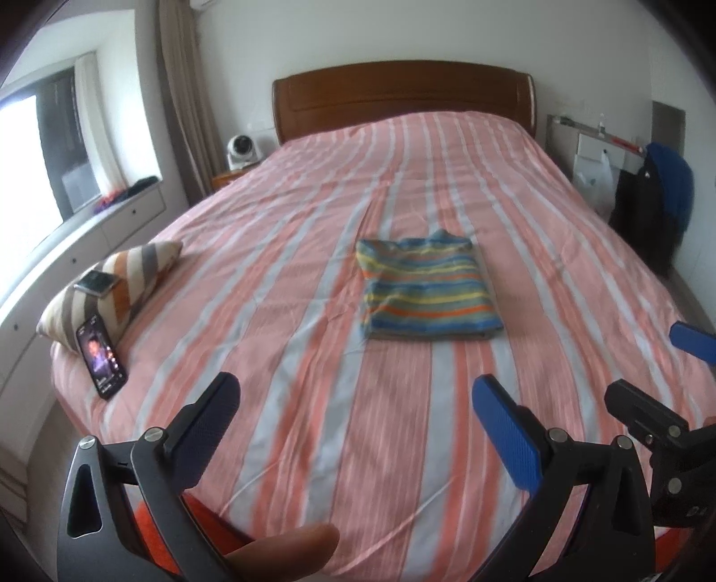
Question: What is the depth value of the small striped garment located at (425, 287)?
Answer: 40.8cm.

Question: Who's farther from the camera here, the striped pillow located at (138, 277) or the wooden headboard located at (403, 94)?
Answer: The wooden headboard.

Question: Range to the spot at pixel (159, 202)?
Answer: 162.0cm.

